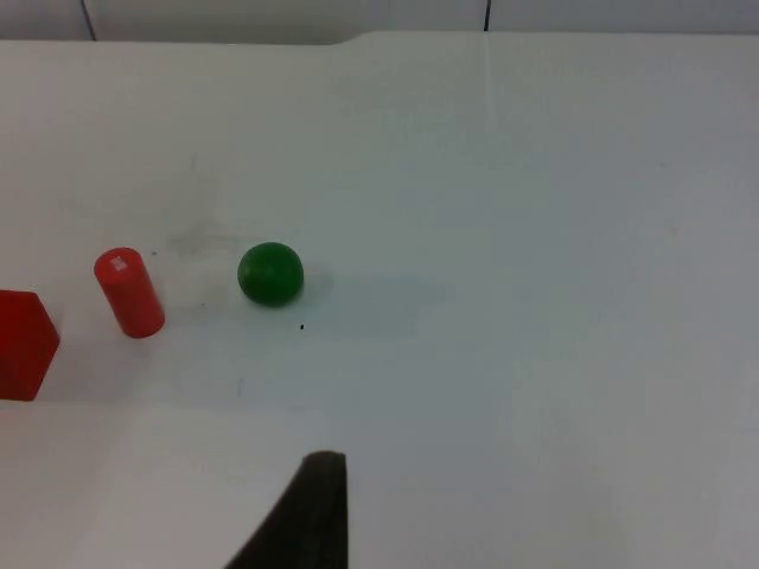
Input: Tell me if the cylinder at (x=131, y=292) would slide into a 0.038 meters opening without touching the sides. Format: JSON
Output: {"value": true}
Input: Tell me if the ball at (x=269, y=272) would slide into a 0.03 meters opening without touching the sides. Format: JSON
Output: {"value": false}
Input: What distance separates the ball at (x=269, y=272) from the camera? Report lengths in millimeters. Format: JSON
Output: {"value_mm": 474}
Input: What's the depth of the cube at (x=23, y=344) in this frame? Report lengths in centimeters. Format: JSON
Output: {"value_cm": 43.1}
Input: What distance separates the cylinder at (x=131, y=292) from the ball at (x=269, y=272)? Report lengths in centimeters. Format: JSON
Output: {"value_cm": 8.6}
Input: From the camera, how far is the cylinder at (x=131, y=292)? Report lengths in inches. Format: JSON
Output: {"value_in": 17.5}
